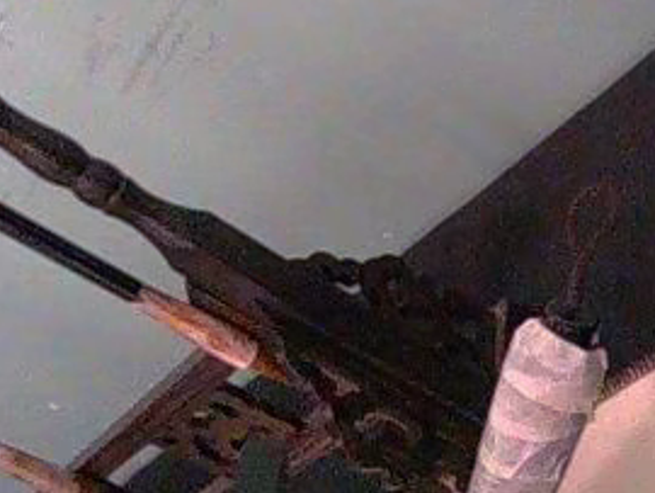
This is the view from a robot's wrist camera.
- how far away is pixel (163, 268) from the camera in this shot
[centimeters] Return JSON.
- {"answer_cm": 54.4}
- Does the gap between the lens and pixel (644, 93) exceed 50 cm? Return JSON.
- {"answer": false}
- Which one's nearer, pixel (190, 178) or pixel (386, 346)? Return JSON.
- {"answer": "pixel (386, 346)"}
